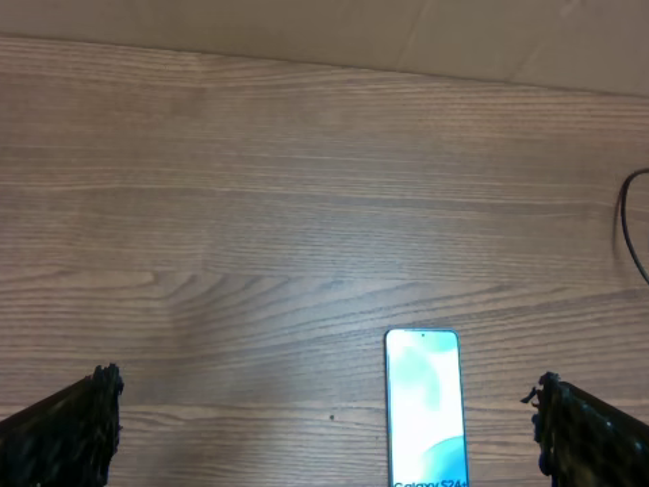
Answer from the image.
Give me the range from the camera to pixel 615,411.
7.5 cm
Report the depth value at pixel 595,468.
7.8 cm
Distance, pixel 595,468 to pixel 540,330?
43.1 cm
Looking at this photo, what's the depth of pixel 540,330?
46.5 cm
